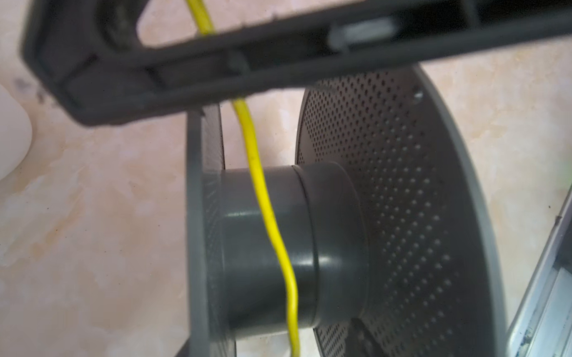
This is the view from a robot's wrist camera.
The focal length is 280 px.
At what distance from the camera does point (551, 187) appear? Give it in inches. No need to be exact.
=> 13in
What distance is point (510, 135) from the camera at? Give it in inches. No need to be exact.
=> 13in
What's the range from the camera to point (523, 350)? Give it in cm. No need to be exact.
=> 26cm
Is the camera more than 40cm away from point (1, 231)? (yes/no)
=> no
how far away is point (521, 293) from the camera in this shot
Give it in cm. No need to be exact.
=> 28cm
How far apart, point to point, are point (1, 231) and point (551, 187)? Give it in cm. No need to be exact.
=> 53cm
